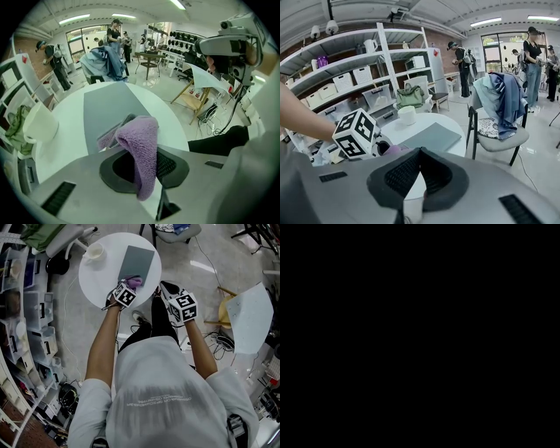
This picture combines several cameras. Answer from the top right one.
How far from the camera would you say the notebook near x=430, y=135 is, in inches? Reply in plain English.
From the viewpoint of this photo, the notebook near x=430, y=135 is 13 inches away.
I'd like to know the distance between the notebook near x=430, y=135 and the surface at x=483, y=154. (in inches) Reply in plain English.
Going straight from the notebook near x=430, y=135 to the surface at x=483, y=154 covers 35 inches.
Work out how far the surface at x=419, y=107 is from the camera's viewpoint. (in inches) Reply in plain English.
The surface at x=419, y=107 lies at roughly 50 inches from the camera.
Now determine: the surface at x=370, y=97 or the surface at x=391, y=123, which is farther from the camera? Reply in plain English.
From the camera's viewpoint, the farther of the surface at x=370, y=97 and the surface at x=391, y=123 is the surface at x=370, y=97.
